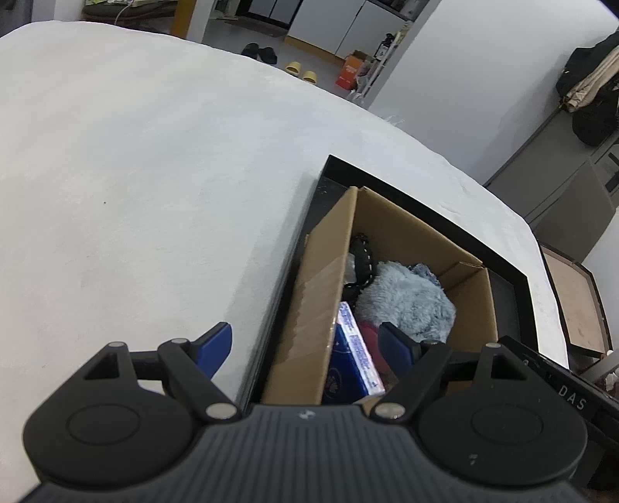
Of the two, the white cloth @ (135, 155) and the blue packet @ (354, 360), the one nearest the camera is the blue packet.
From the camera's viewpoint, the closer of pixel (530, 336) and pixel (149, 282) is pixel (149, 282).
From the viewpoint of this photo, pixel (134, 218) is 226 mm away.
